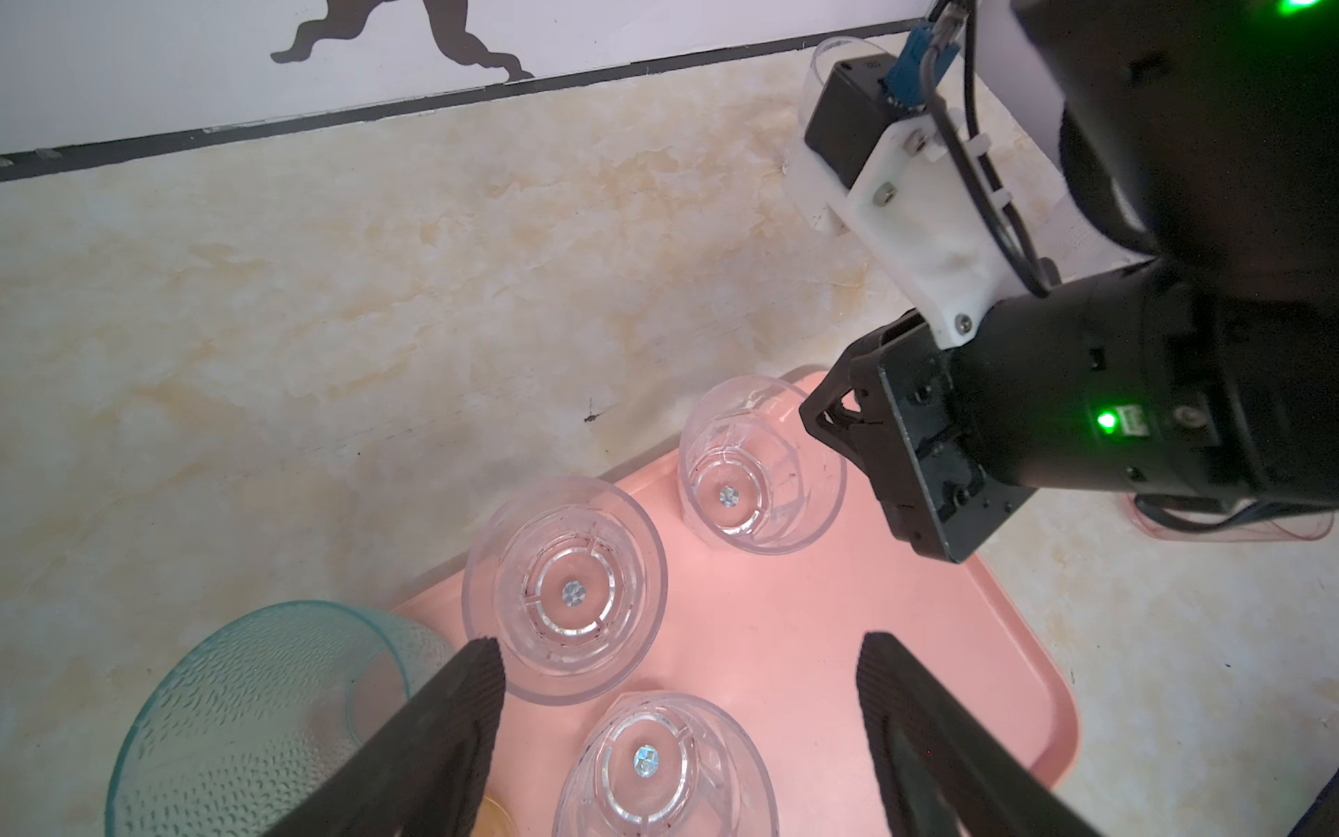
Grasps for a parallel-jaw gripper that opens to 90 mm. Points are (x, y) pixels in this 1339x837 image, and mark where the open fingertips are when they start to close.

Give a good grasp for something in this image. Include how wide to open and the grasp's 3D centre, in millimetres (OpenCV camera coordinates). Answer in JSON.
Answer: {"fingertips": [[603, 556], [655, 508]], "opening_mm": 34, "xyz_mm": [-24, 63, 236]}

